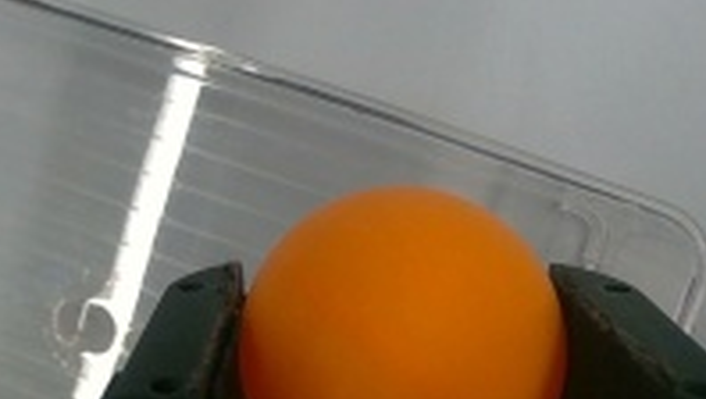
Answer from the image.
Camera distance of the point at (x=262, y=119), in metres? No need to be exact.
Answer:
I'd estimate 0.21 m.
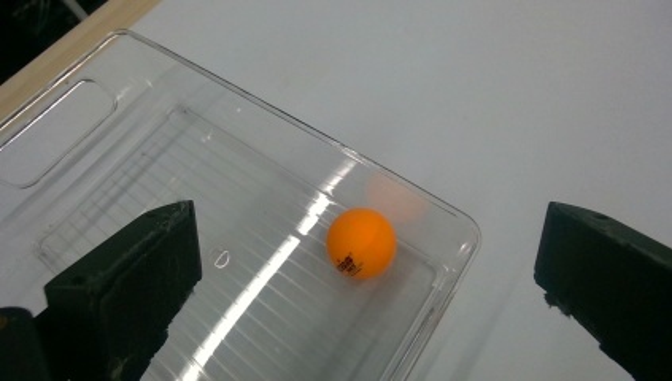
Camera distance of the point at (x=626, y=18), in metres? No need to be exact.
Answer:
I'd estimate 0.29 m.
